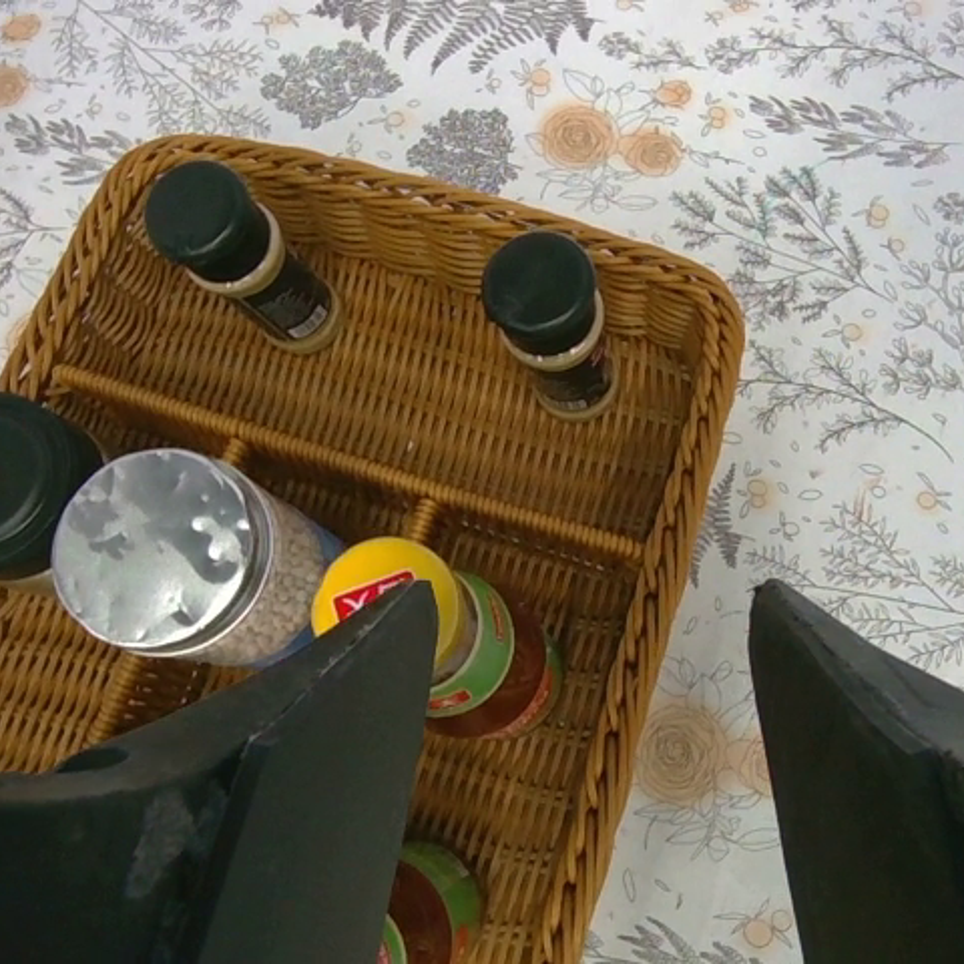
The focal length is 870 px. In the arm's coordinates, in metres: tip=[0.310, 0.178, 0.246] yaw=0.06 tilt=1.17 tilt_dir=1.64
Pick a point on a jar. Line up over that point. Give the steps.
Jar: pixel (191, 561)
Where the gripper would land: (606, 681)
Error right in the image ≈ -0.112 m
Error up in the image ≈ 0.026 m
Image right, in the arm's axes = (cos(yaw), sin(yaw)) = (cos(0.06), sin(0.06)) = (0.998, 0.060)
Image up, in the arm's axes = (-sin(yaw), cos(yaw)) = (-0.060, 0.998)
Move = error right × image right + error up × image up = -0.112 × (0.998, 0.060) + 0.026 × (-0.060, 0.998) = (-0.113, 0.019) m
New position = tip + move = (0.310, 0.178) + (-0.113, 0.019) = (0.197, 0.197) m
Distance to move = √((-0.113)² + 0.019²) = 0.115 m
Already lined up (within 0.02 m)? 0.115 ≥ 0.02, so no
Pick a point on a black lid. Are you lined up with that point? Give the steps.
Black lid: pixel (209, 231)
Where the gripper would land: (606, 681)
Error right in the image ≈ -0.141 m
Error up in the image ≈ 0.157 m
Image right, in the arm's axes = (cos(yaw), sin(yaw)) = (cos(0.06), sin(0.06)) = (0.998, 0.060)
Image up, in the arm's axes = (-sin(yaw), cos(yaw)) = (-0.060, 0.998)
Move = error right × image right + error up × image up = -0.141 × (0.998, 0.060) + 0.157 × (-0.060, 0.998) = (-0.150, 0.148) m
New position = tip + move = (0.310, 0.178) + (-0.150, 0.148) = (0.160, 0.326) m
Distance to move = √((-0.150)² + 0.148²) = 0.211 m
Lined up (within 0.02 m)? 0.211 ≥ 0.02, so no
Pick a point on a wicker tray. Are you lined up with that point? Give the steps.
Wicker tray: pixel (392, 430)
Where the gripper would land: (606, 681)
Error right in the image ≈ -0.099 m
Error up in the image ≈ 0.119 m
Image right, in the arm's axes = (cos(yaw), sin(yaw)) = (cos(0.06), sin(0.06)) = (0.998, 0.060)
Image up, in the arm's axes = (-sin(yaw), cos(yaw)) = (-0.060, 0.998)
Move = error right × image right + error up × image up = -0.099 × (0.998, 0.060) + 0.119 × (-0.060, 0.998) = (-0.106, 0.113) m
New position = tip + move = (0.310, 0.178) + (-0.106, 0.113) = (0.204, 0.291) m
Distance to move = √((-0.106)² + 0.113²) = 0.155 m
Lined up (within 0.02 m)? 0.155 ≥ 0.02, so no
